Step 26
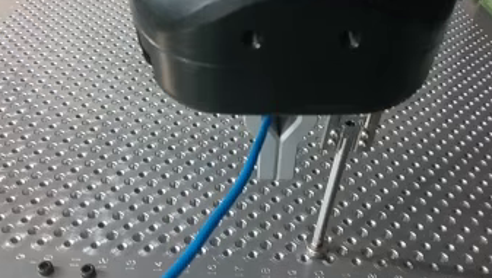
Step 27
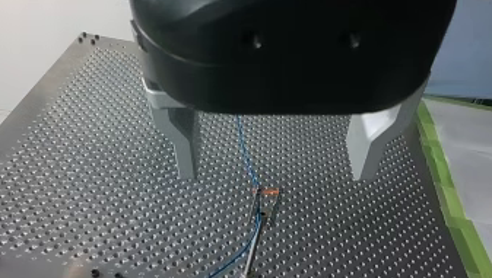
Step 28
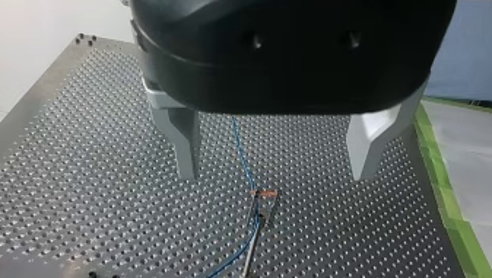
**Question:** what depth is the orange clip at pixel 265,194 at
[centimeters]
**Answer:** 72.4 centimetres, roughly.

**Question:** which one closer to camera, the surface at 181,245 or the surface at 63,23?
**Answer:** The surface at 181,245 is closer to the camera.

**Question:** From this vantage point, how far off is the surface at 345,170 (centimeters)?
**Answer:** Somewhere near 83.1 centimetres.

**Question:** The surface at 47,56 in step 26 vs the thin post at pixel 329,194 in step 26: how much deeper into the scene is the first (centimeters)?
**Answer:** Looks like 24.3 centimetres.

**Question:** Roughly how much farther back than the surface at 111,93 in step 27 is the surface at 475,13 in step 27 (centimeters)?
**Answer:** 41.3 centimetres, approximately.

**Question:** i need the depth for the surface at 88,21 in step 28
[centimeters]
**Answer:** It's roughly 154.7 centimetres from the lens.

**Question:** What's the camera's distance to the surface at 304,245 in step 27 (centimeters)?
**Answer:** Looks like 66.5 centimetres.

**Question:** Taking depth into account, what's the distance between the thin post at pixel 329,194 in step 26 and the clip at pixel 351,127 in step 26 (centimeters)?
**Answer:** Roughly 6.0 centimetres in a straight line.

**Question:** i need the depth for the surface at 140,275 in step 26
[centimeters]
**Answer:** The camera is 31.7 centimetres from the surface at 140,275 in step 26.

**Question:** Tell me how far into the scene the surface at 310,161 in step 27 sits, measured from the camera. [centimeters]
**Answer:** The camera is 83.2 centimetres from the surface at 310,161 in step 27.

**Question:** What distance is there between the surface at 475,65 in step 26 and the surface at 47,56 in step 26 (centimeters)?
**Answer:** ~56.4 centimetres

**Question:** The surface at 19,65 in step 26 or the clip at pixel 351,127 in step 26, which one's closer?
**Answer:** The clip at pixel 351,127 in step 26 is closer to the camera.

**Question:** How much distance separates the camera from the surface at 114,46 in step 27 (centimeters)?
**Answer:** Maybe 107.7 centimetres.

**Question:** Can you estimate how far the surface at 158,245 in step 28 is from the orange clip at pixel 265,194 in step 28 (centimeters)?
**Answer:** Roughly 19.4 centimetres.

